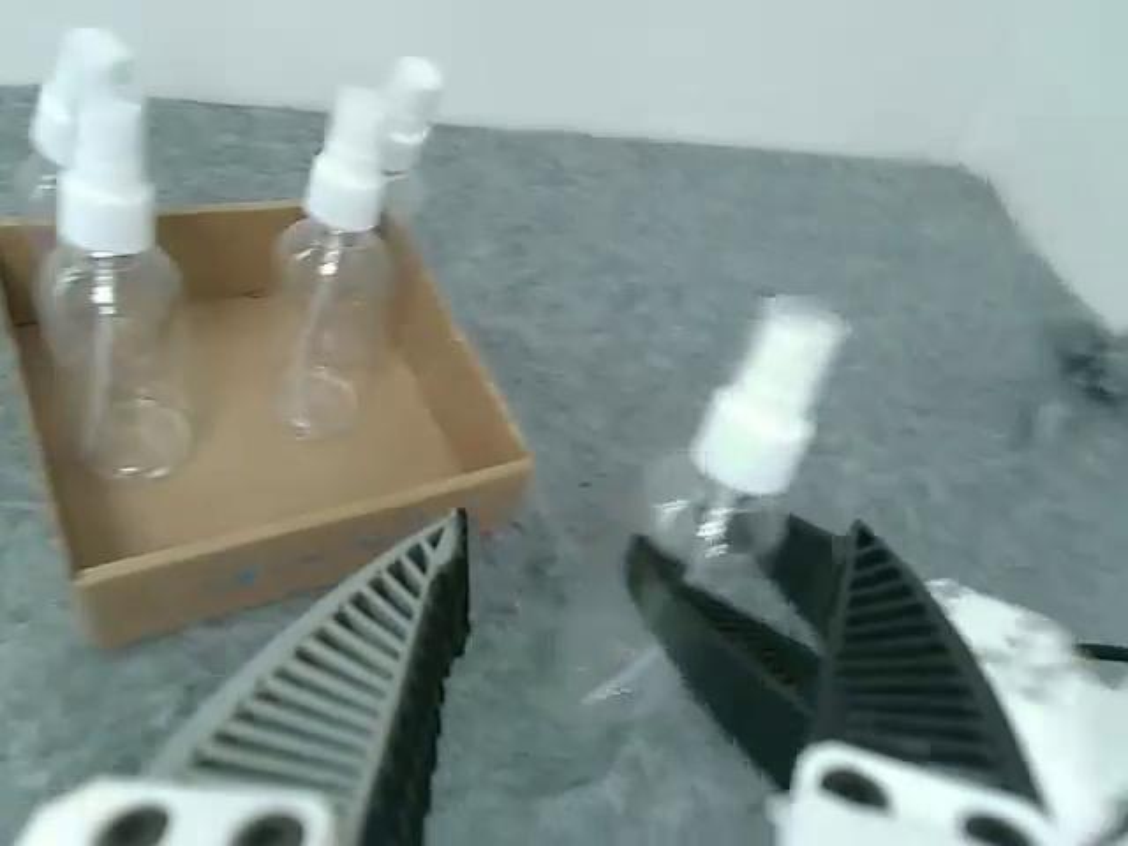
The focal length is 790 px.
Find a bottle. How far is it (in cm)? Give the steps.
Pixel: (330, 259)
Edges: (277, 263), (388, 263)
Apparent size = 388 - 277 = 111 px
Actual size ≈ 3.9 cm
Distance from the camera = focal length · actual size / apparent size = 790 · 3.9 / 111 = 27.8 cm
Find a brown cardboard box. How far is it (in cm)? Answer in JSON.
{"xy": [279, 541], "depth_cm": 25.7}
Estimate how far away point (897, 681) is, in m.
0.091
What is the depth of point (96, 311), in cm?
24.2
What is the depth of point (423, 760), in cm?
9.6
